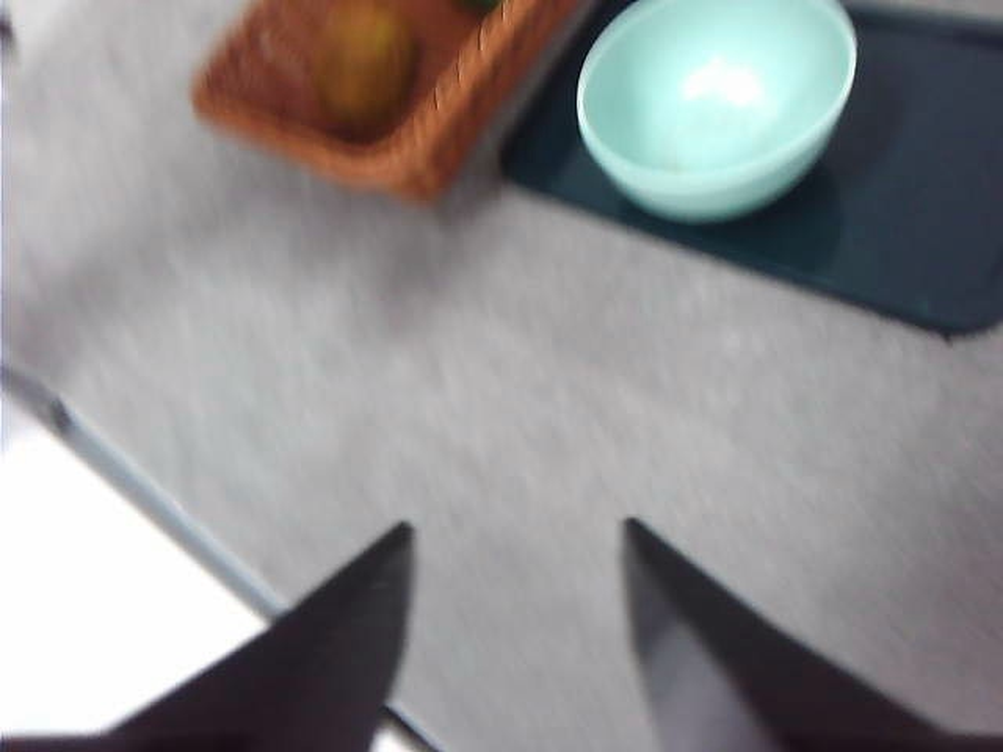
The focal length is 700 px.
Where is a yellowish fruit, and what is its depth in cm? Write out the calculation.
Location: (364, 58)
Edges: (316, 55), (411, 82)
Span in the image = √((411 − 316)² + (82 − 55)²) = 99 px
Physical span ≈ 5.7 cm
Depth = focal length × physical span ÷ span in the image = 700 × 5.7 ÷ 99 = 40.3 cm
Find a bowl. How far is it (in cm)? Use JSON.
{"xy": [715, 99], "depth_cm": 37.0}
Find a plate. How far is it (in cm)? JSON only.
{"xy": [917, 202], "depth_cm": 32.0}
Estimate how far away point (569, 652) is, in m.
0.294
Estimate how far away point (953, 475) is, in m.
0.274
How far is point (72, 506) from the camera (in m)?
0.418
